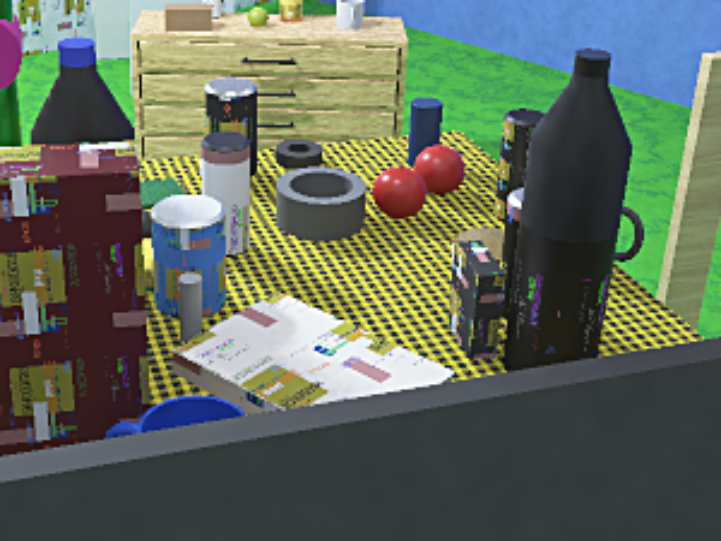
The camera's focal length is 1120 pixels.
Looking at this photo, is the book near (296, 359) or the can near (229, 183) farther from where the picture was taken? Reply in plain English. The can is further away.
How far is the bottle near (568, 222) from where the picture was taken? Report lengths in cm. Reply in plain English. Its depth is about 96.5 centimetres.
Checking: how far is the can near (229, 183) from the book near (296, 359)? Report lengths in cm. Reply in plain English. Straight line: 26.3 centimetres.
